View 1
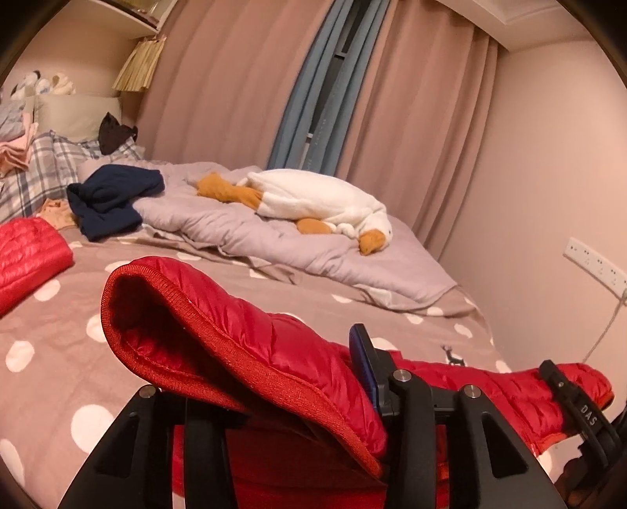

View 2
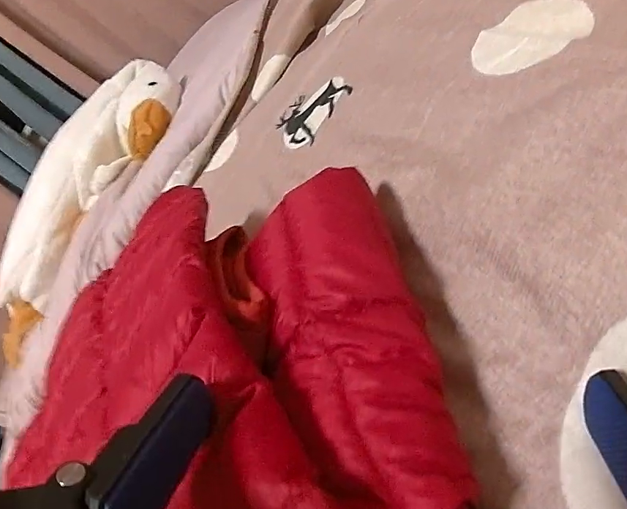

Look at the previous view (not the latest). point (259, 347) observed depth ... 0.064 metres
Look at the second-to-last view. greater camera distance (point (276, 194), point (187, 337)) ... point (276, 194)
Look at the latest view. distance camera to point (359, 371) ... 0.114 metres
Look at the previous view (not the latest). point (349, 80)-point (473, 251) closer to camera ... point (349, 80)
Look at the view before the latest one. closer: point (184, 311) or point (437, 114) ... point (184, 311)
